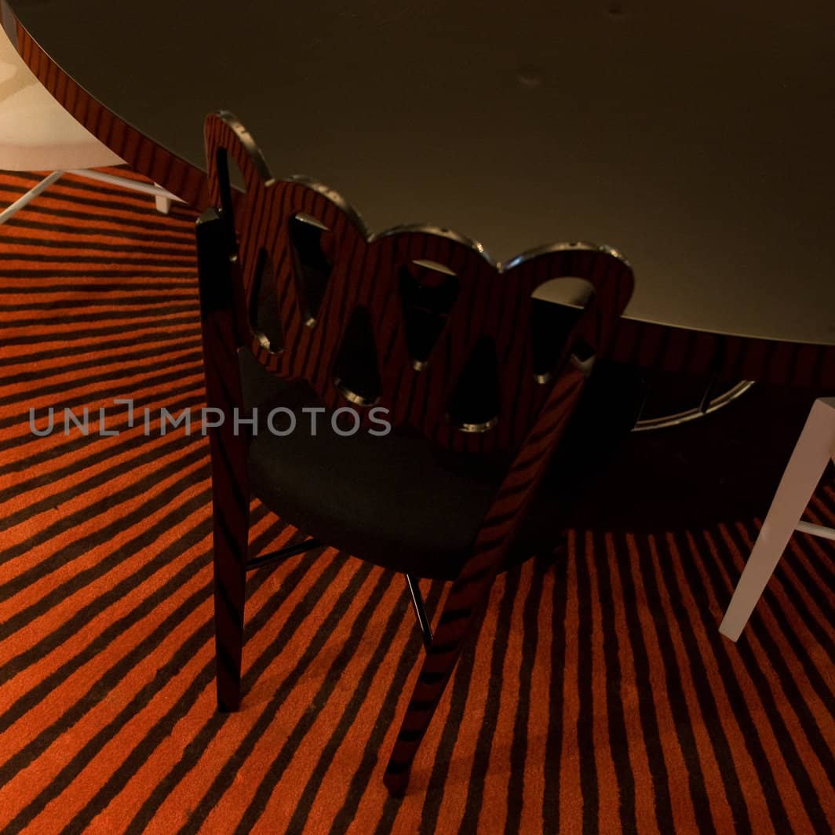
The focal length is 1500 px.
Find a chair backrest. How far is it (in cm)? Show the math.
Position in the image: (401, 304)
Edges: (213, 202), (589, 361)
Apparent size = √((589 - 213)² + (361 - 202)²) = 408 px
True size ≈ 42.2 cm
Depth = focal length × true size / apparent size = 1500 × 42.2 / 408 = 155.1 cm
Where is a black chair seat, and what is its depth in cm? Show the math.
Position in the image: (368, 485)
Edges: (248, 410), (474, 535)
Apparent size = √((474 - 248)² + (535 - 410)²) = 258 px
True size ≈ 31.9 cm
Depth = focal length × true size / apparent size = 1500 × 31.9 / 258 = 185.5 cm
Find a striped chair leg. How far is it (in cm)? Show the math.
Position in the image: (436, 673)
Edges: (391, 794), (479, 573)
Apparent size = √((479 - 391)² + (794 - 573)²) = 238 px
True size ≈ 30.5 cm
Depth = focal length × true size / apparent size = 1500 × 30.5 / 238 = 192.2 cm
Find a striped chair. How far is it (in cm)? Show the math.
Position in the image: (383, 383)
Edges: (232, 117), (403, 790)
Apparent size = √((403 - 232)² + (790 - 117)²) = 694 px
True size ≈ 76.9 cm
Depth = focal length × true size / apparent size = 1500 × 76.9 / 694 = 166.2 cm
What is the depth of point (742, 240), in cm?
167.4
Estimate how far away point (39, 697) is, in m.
2.27
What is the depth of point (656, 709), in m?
2.33
